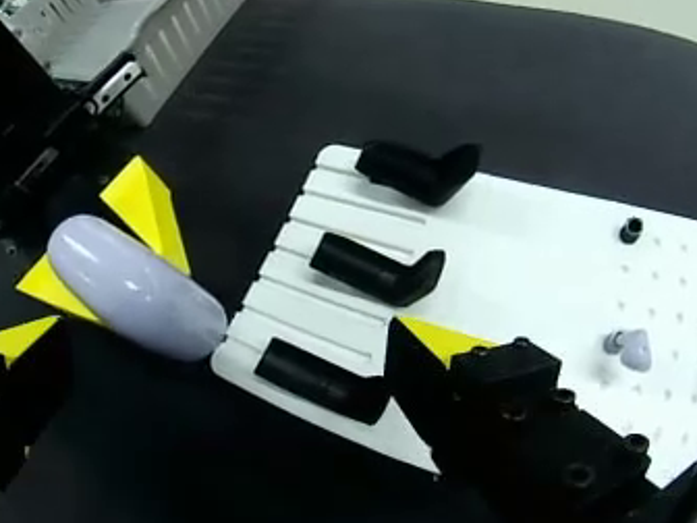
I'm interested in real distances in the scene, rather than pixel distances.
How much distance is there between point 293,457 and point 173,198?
195 mm

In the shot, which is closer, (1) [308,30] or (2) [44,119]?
(2) [44,119]

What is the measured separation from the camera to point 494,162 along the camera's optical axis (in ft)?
0.83

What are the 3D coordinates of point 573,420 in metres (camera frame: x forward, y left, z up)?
(0.073, -0.044, -0.032)

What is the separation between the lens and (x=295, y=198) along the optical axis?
0.886 feet

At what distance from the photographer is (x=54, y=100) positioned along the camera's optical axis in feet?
0.51

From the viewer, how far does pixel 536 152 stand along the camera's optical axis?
0.25 metres

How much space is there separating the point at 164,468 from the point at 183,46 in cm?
34.3

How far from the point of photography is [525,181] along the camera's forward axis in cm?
24.2

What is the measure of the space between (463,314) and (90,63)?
488 mm

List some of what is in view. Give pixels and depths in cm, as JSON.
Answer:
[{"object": "case", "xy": [135, 283], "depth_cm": 9.9}]

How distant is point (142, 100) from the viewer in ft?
1.04

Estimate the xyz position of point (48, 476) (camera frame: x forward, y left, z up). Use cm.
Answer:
(21.0, 17.5, -15.2)

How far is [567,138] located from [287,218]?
18.6 centimetres

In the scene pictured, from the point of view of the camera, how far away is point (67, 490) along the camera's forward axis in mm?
205

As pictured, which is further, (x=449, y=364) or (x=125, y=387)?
(x=125, y=387)

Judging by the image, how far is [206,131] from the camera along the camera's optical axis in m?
0.32

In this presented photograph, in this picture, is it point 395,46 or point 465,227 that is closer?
point 465,227
